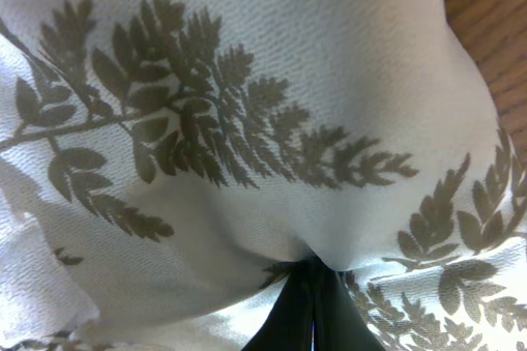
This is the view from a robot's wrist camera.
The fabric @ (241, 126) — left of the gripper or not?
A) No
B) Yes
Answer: B) Yes
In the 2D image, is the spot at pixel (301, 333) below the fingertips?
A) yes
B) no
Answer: A) yes
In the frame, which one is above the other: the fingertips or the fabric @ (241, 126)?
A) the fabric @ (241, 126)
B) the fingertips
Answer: A) the fabric @ (241, 126)
